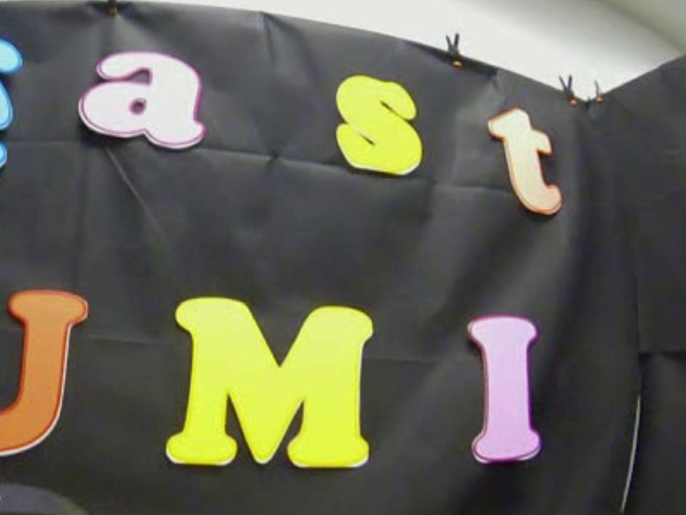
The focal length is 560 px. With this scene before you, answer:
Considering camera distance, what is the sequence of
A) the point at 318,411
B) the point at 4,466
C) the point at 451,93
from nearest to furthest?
the point at 4,466 < the point at 318,411 < the point at 451,93

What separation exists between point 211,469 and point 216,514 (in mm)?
79

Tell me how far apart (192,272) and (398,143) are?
524 millimetres

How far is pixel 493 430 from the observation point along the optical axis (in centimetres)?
92.8

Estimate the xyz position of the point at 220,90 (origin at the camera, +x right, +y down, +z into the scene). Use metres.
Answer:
(-0.196, -0.352, 0.969)

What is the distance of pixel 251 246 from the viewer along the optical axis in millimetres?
873

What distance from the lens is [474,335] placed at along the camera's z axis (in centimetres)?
98.6

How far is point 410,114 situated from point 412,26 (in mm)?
375

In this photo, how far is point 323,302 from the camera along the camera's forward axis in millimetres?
897

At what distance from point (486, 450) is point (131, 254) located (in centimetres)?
71.4

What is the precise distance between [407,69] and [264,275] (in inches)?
26.24

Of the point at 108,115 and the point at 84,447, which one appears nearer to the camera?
the point at 84,447

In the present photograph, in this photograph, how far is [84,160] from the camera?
0.817 m

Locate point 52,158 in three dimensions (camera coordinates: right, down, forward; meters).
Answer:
(-0.453, -0.198, 0.795)

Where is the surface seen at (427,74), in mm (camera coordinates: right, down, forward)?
(241, -461, 1202)

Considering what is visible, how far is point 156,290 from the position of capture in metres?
0.789

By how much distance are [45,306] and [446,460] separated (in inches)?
28.36

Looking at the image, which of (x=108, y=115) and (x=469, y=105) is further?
(x=469, y=105)

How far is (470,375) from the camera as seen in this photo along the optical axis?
95.9cm

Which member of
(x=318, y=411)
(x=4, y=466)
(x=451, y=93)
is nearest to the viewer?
(x=4, y=466)

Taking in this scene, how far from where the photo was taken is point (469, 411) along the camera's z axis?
0.931 m

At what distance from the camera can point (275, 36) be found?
105.3 cm

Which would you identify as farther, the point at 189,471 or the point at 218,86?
the point at 218,86
